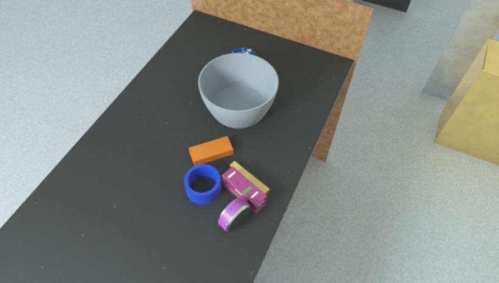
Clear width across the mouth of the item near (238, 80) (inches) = 8.8
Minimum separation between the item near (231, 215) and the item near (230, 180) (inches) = 0.4
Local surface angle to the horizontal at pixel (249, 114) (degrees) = 82
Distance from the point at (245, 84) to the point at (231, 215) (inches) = 19.3
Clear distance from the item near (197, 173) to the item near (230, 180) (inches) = 0.2
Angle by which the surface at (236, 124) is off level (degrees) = 71
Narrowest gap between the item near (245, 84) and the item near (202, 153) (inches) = 1.5
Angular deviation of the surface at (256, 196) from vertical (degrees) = 90
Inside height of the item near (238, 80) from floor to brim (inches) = 4.3
